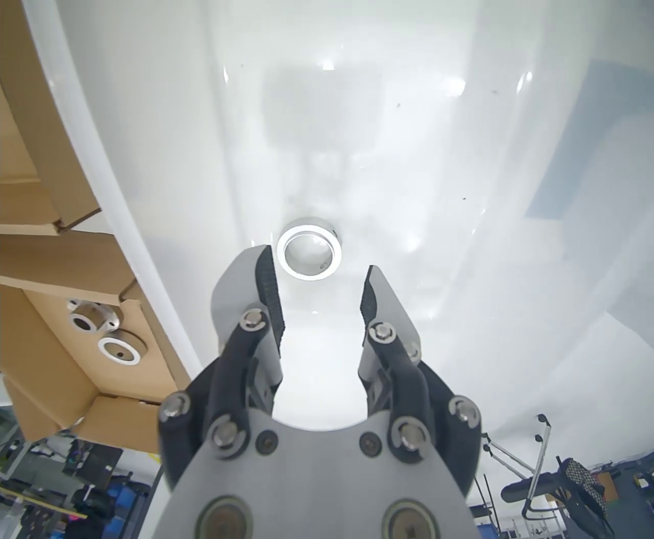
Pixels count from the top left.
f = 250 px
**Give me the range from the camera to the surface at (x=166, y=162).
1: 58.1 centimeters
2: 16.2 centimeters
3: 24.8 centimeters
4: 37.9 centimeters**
2

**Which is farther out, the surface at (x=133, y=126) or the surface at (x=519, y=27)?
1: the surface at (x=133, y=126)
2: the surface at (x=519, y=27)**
1

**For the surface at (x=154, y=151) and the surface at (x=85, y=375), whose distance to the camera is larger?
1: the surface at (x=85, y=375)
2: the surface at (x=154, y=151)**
1

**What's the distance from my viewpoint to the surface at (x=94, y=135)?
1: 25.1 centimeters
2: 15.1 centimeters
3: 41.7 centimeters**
2

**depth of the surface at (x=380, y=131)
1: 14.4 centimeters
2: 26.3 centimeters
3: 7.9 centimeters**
1

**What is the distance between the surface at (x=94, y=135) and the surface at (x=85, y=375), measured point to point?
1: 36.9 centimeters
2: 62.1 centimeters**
1

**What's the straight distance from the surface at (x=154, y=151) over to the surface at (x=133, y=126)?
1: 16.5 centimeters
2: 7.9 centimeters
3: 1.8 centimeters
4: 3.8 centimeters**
3

